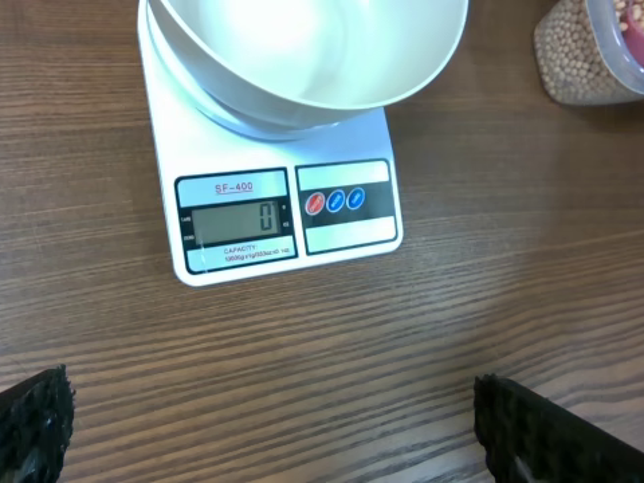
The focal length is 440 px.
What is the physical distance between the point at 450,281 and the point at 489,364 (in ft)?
0.224

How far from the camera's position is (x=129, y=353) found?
9.17 inches

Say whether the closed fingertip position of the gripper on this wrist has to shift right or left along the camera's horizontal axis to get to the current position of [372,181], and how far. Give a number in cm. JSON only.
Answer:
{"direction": "right", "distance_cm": 4.1}

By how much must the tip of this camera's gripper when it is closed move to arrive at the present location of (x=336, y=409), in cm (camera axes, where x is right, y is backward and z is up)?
(1.8, -18.3, -7.3)

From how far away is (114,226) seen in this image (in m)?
0.239

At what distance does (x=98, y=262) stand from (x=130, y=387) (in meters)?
0.071

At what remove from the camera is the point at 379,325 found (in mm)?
298

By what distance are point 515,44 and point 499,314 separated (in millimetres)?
233

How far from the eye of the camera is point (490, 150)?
36.0 centimetres

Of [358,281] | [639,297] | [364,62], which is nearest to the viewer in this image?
[364,62]

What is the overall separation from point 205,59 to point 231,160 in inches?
3.13

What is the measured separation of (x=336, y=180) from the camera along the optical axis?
277 mm

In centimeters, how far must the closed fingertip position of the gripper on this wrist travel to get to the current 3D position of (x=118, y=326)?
17.3

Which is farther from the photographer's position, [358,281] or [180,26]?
[358,281]

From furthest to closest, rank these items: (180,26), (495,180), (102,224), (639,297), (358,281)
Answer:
1. (639,297)
2. (495,180)
3. (358,281)
4. (102,224)
5. (180,26)

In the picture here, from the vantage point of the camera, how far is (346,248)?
28.0cm

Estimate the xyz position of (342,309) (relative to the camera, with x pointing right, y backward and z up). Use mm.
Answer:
(13, -289, -44)

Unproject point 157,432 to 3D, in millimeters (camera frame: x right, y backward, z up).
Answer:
(-91, -233, -106)

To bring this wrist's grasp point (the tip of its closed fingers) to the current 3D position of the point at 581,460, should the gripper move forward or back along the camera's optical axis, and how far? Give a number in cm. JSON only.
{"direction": "back", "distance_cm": 2.5}

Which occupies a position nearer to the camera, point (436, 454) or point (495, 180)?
point (436, 454)

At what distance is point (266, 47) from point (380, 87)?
0.234 ft

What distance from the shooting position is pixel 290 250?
263mm

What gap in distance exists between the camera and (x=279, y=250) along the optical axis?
26.0 centimetres

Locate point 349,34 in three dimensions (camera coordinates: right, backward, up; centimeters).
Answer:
(1.7, -27.0, 12.8)

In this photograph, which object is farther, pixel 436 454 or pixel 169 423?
pixel 436 454

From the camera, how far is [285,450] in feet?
0.855

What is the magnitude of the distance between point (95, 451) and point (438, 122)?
1.037ft
